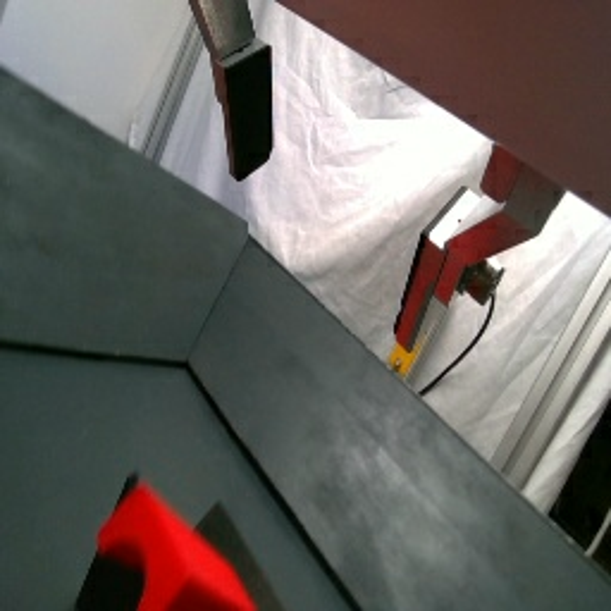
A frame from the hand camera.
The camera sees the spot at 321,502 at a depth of 41.3cm.
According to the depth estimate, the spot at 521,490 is 46.8cm from the camera.
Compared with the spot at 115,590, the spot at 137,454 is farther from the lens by 13.8cm.
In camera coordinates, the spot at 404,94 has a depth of 67.3cm.
